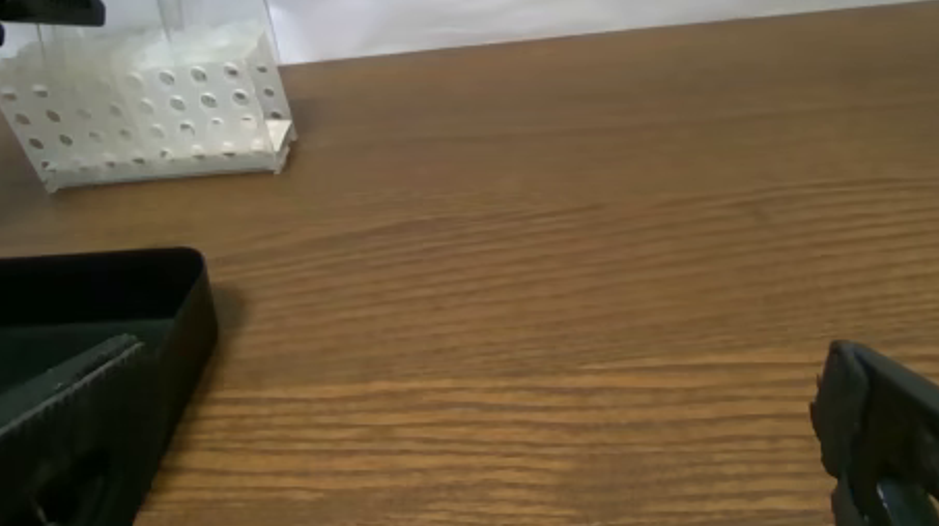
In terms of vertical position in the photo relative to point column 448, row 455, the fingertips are further up.
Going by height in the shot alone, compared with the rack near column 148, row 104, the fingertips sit lower.
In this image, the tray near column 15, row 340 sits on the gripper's left.
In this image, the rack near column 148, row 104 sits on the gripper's left.
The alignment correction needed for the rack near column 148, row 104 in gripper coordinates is 23.3 centimeters to the left and 10.1 centimeters down.
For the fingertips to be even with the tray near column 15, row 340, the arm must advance 19.4 centimeters.
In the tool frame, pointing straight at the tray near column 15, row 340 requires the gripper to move down.
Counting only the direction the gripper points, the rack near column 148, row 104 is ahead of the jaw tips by 34.3 centimeters.
